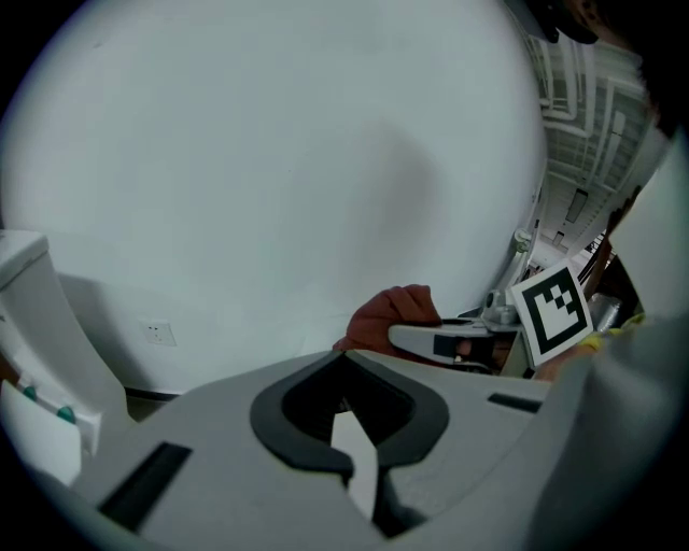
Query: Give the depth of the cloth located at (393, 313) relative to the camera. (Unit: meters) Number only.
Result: 0.172
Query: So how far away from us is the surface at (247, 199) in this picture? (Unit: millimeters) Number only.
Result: 236
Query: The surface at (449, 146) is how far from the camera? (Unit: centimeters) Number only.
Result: 33.9
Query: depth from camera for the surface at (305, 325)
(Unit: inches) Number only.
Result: 17.3
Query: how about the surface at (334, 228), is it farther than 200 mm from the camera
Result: Yes.
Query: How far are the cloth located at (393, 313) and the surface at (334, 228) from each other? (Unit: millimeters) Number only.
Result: 226
